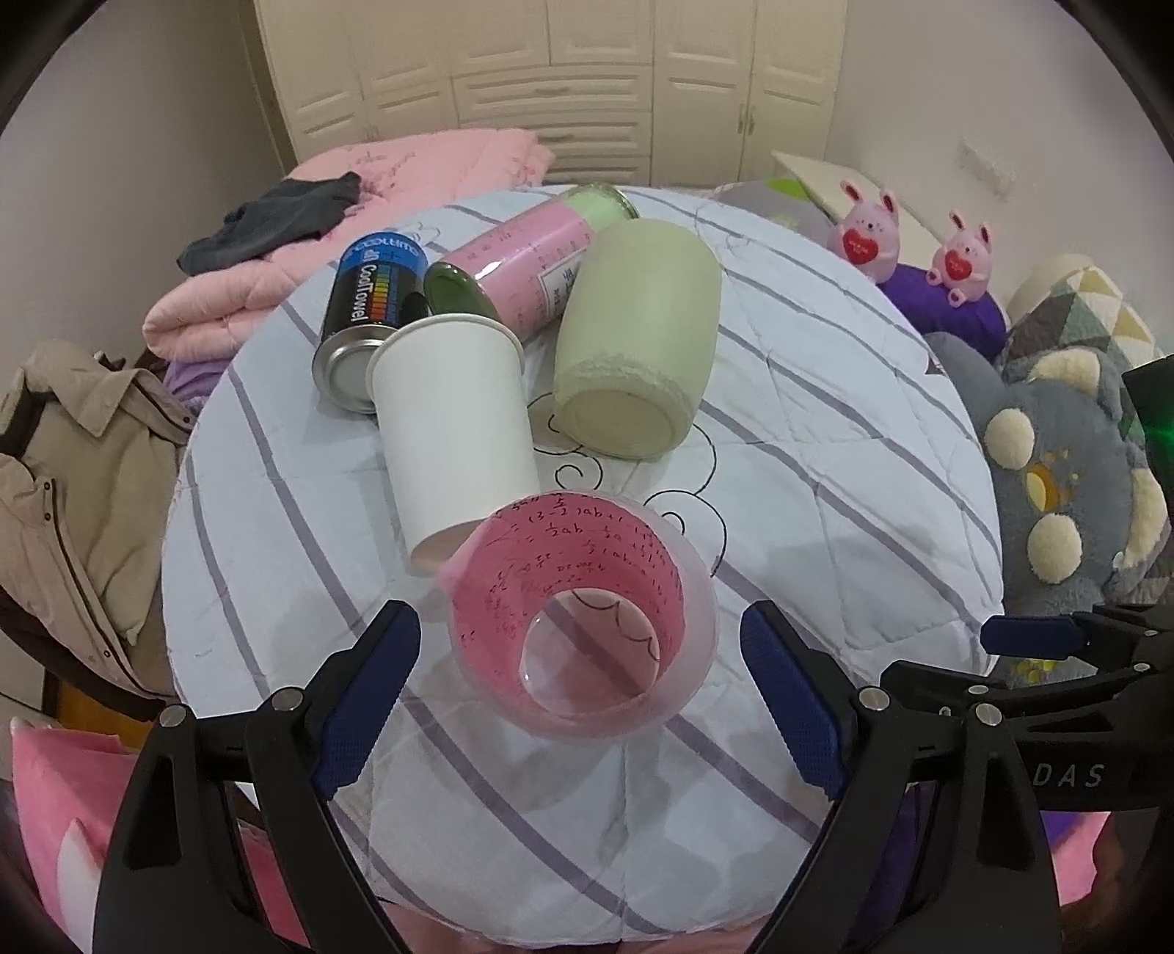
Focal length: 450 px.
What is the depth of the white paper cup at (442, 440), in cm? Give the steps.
True size ≈ 5.6 cm
Opposite edges: (385, 454), (528, 420)
Size in pixels = √((528 - 385)² + (454 - 420)²) = 147 px
Depth = focal length × true size / size in pixels = 450 × 5.6 / 147 = 17.1 cm
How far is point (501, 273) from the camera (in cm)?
20.6
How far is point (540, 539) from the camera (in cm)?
13.6
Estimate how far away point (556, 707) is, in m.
0.150
